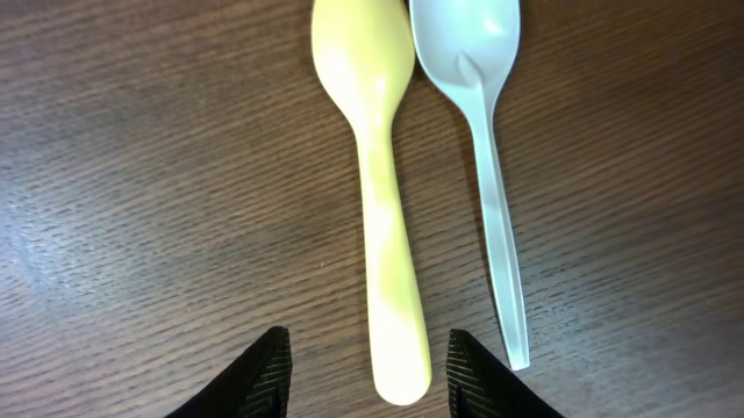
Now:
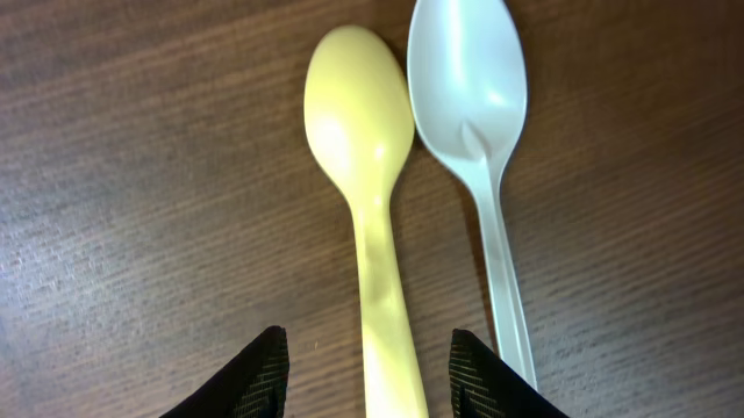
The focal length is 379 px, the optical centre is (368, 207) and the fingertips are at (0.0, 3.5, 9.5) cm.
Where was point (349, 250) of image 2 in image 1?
[354, 175]
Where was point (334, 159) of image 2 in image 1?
[339, 88]
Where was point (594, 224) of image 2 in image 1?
[579, 153]
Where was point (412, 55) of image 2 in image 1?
out of view
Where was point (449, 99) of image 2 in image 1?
[448, 30]
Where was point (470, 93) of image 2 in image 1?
[467, 24]
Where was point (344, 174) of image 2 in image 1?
[349, 103]
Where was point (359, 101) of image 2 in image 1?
[364, 31]
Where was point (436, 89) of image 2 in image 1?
[436, 20]
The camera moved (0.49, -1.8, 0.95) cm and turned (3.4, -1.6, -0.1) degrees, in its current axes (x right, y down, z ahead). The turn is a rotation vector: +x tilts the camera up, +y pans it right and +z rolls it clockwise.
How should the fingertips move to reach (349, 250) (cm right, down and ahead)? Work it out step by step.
In image 1: (354, 175)
Lens distortion: small
Without the rotation = (354, 175) rotated by (-3.4, 1.6, 0.1) degrees = (365, 198)
Parallax in y = 198 - 250 = -52 px
Pixels from centre = 198 - 207 = -9 px
Depth = (focal length · move down - pixels from centre · move ahead) / parallax = (379 · (-1.8) - (-9) · 0.95) / (-52) = (-682.2 - (-8.55)) / (-52) = -673.65 / (-52) = 13.0 cm
Right of the camera = (x - centre x) · depth / focal length = (349 - 368) · 13.0 / 379 = -0.7 cm
Down from the camera = (y - centre y) · depth / focal length = (250 - 207) · 13.0 / 379 = 1.5 cm
From the fingertips = (right, down, depth) - fingertips = (-0.7, 1.5, 13.0) - (0.0, 3.5, 9.5) = (-0.7, -2.0, 3.5) cm
Is that point where the fingertips would close? no
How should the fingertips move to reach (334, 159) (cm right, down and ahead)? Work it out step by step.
In image 1: (339, 88)
Lens distortion: small
Without the rotation = (339, 88) rotated by (-3.4, 1.6, 0.1) degrees = (350, 112)
Parallax in y = 112 - 159 = -47 px
Pixels from centre = 112 - 207 = -95 px
Depth = (focal length · move down - pixels from centre · move ahead) / parallax = (379 · (-1.8) - (-95) · 0.95) / (-47) = (-682.2 - (-90.25)) / (-47) = -591.95 / (-47) = 12.6 cm
Right of the camera = (x - centre x) · depth / focal length = (334 - 368) · 12.6 / 379 = -1.1 cm
Down from the camera = (y - centre y) · depth / focal length = (159 - 207) · 12.6 / 379 = -1.6 cm
From the fingertips = (right, down, depth) - fingertips = (-1.1, -1.6, 12.6) - (0.0, 3.5, 9.5) = (-1.1, -5.1, 3.1) cm
Is that point where the fingertips would close? no
